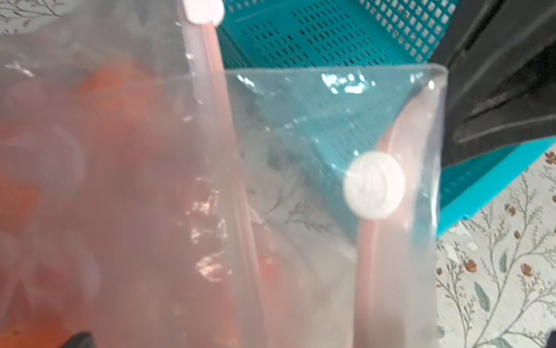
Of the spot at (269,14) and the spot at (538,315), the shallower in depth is the spot at (538,315).
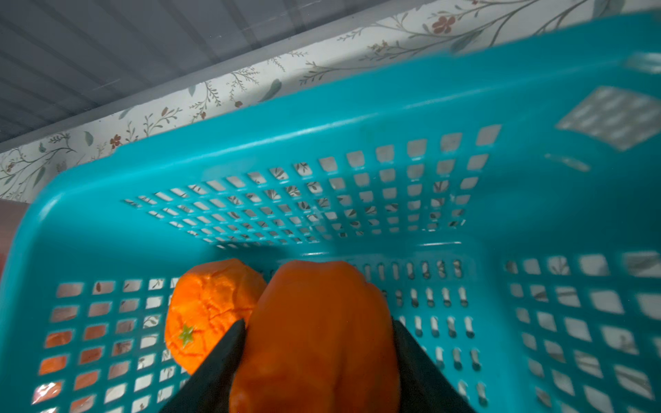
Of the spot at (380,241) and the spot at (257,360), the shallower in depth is the spot at (257,360).
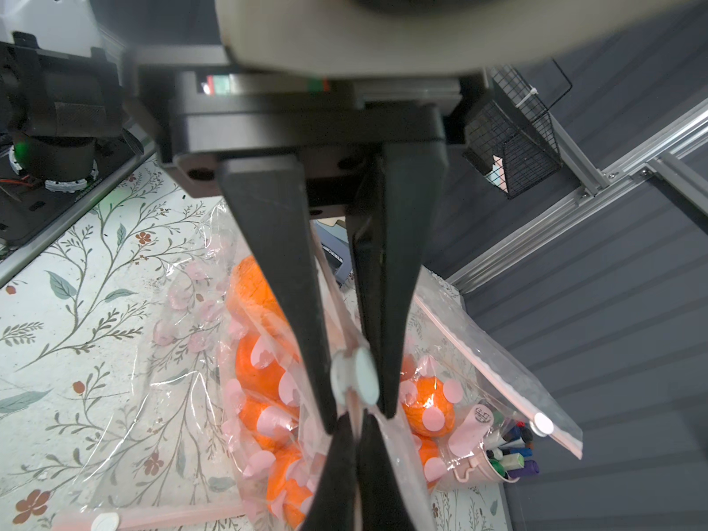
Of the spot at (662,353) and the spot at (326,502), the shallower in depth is the spot at (326,502).
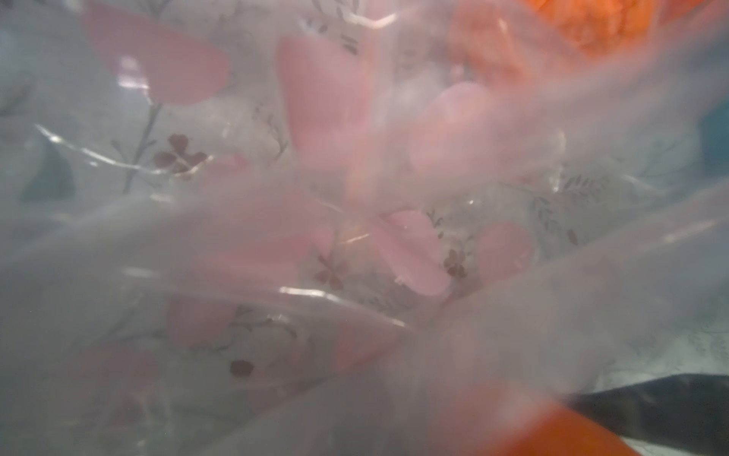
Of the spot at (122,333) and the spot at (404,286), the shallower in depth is the spot at (122,333).
